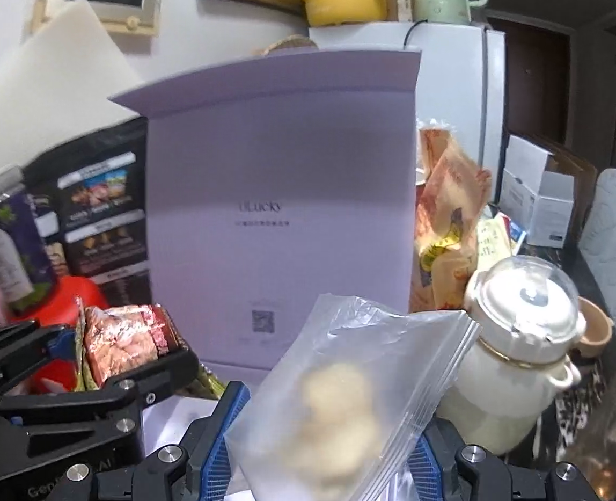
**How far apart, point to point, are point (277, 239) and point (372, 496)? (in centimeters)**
19.2

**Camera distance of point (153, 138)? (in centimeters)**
25.9

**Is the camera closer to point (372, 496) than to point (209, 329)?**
yes

